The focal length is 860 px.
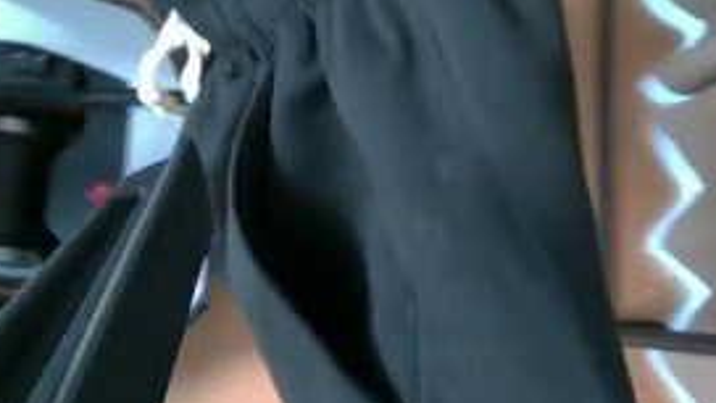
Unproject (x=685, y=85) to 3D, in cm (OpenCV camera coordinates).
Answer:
(50.8, -17.9, 126.5)

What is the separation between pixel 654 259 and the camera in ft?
4.357

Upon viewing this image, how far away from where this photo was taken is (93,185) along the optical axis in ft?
3.347

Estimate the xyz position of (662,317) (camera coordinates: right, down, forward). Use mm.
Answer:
(490, 187, 1311)

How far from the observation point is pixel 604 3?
4.528 feet

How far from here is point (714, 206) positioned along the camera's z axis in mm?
1207

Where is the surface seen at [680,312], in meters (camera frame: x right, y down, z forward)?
(0.525, 0.181, 1.323)

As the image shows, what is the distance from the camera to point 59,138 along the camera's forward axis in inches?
41.00

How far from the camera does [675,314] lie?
131.8 cm

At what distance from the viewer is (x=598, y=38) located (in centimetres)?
137.2

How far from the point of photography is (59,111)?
104.5cm

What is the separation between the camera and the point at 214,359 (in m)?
1.235
